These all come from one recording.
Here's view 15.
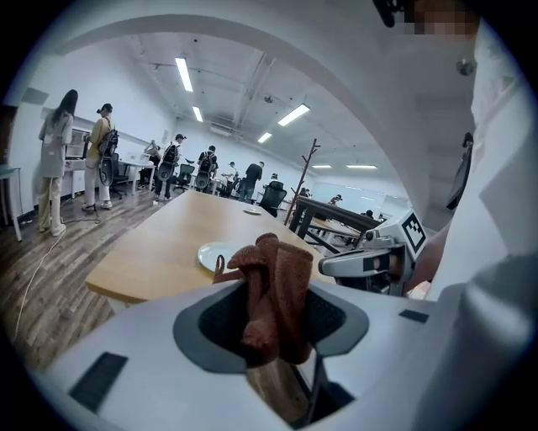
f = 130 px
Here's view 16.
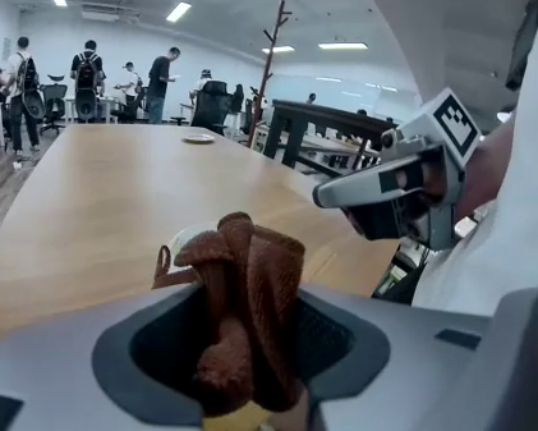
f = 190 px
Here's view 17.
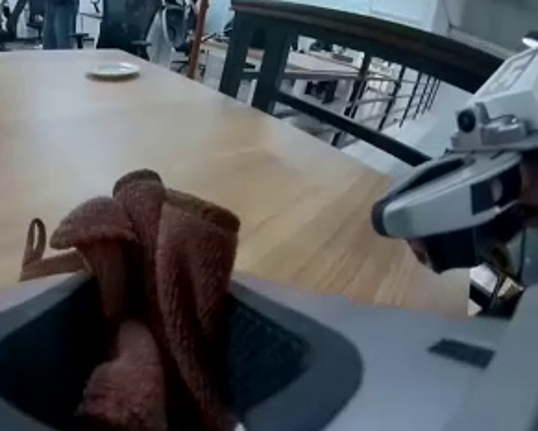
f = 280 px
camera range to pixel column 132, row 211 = 0.09 m
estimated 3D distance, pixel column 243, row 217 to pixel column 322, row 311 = 0.24 m
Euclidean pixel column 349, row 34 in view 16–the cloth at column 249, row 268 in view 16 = 5.76 m
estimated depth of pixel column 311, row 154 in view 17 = 0.53 m
